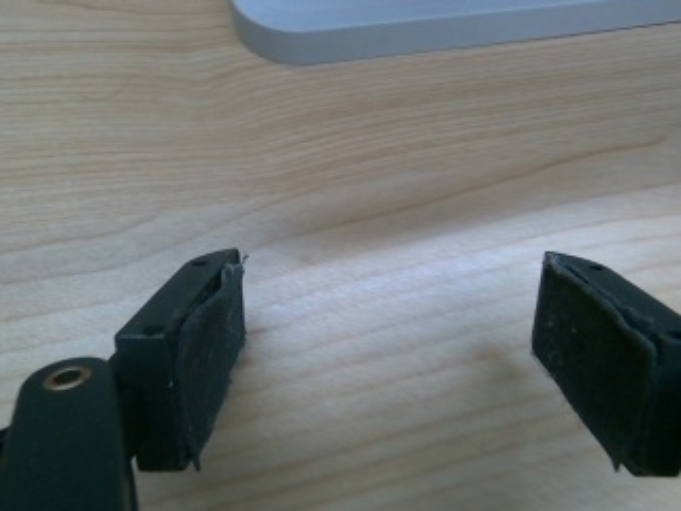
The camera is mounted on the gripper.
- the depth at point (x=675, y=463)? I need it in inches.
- 2.6 inches.
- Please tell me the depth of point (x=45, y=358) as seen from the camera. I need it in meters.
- 0.105 meters.
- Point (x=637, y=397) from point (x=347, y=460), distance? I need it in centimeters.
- 5.7 centimeters.
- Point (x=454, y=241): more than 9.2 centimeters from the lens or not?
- Yes.
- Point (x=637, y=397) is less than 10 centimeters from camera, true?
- Yes.
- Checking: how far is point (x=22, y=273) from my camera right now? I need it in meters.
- 0.114 meters.
